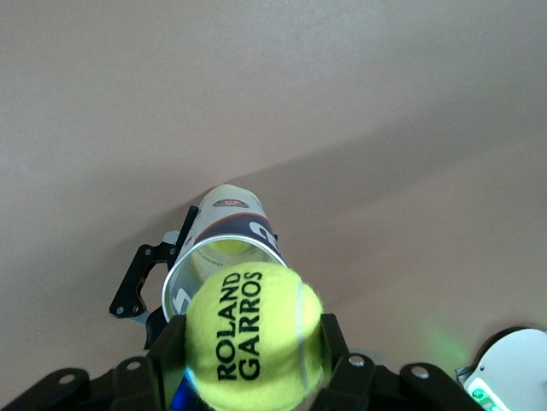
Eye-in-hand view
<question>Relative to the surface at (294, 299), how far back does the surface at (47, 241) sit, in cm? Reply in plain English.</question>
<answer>By about 22.8 centimetres.</answer>
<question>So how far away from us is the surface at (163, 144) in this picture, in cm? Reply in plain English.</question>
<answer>About 35.5 centimetres.</answer>
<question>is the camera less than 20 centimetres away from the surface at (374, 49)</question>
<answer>No.</answer>
